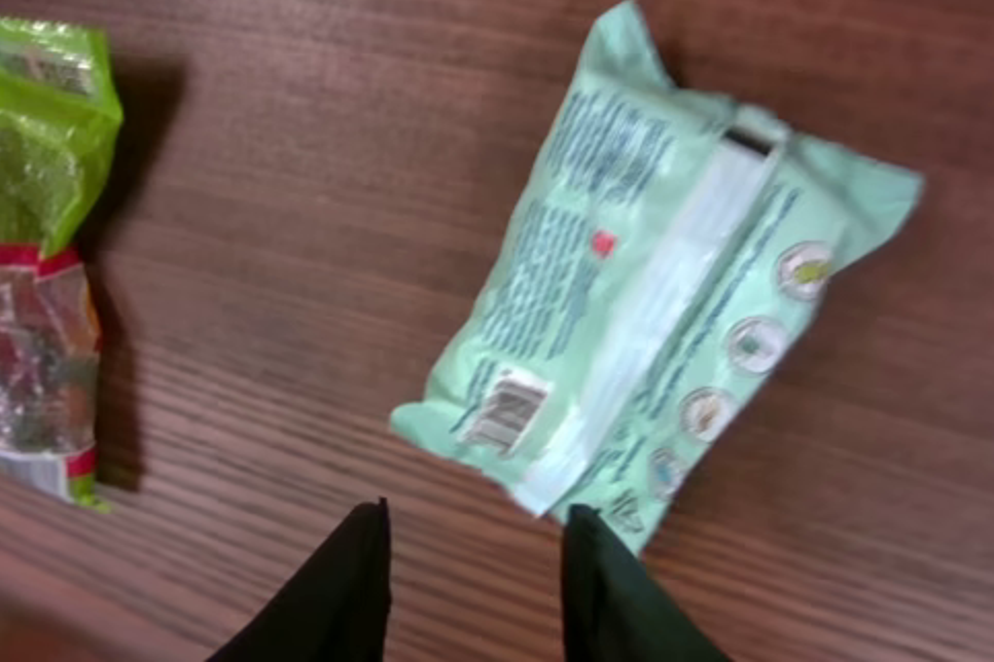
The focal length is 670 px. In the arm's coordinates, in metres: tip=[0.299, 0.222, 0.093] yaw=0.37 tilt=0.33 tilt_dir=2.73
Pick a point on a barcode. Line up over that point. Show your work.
Barcode: pixel (515, 397)
Spot straight below the gripper: (546, 378)
Offset right in the image ≈ -0.008 m
Offset up in the image ≈ -0.005 m
Image right, in the arm's axes = (cos(yaw), sin(yaw)) = (cos(0.37), sin(0.37)) = (0.932, 0.362)
Image up, in the arm's axes = (-sin(yaw), cos(yaw)) = (-0.362, 0.932)
Move = offset right · image right + offset up · image up = -0.008 · (0.932, 0.362) + (-0.005) · (-0.362, 0.932) = (-0.006, -0.008) m
New position = tip + move = (0.299, 0.222) + (-0.006, -0.008) = (0.293, 0.214) m
Length of the move = √((-0.006)² + (-0.008)²) = 0.010 m
Already lined up (within 0.02 m)? 0.010 < 0.02, so yes
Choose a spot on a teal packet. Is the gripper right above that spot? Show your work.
Teal packet: pixel (694, 216)
Spot straight below the gripper: (546, 378)
Offset right in the image ≈ 0.031 m
Offset up in the image ≈ 0.041 m
Image right, in the arm's axes = (cos(yaw), sin(yaw)) = (cos(0.37), sin(0.37)) = (0.932, 0.362)
Image up, in the arm's axes = (-sin(yaw), cos(yaw)) = (-0.362, 0.932)
Move = offset right · image right + offset up · image up = 0.031 · (0.932, 0.362) + 0.041 · (-0.362, 0.932) = (0.014, 0.049) m
New position = tip + move = (0.299, 0.222) + (0.014, 0.049) = (0.313, 0.271) m
Length of the move = √(0.014² + 0.049²) = 0.051 m
Lined up (within 0.02 m)? 0.051 ≥ 0.02, so no
